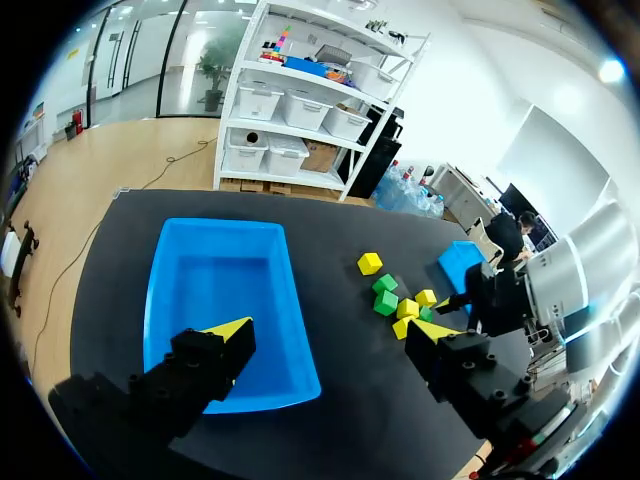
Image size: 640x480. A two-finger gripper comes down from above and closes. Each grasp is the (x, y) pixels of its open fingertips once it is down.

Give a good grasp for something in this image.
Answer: [[374, 277], [389, 319]]

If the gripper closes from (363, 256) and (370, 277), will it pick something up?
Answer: Yes

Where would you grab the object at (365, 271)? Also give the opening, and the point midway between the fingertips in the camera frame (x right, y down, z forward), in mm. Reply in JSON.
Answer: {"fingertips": [[348, 263], [385, 272]], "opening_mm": 84, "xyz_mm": [74, 46, 402]}

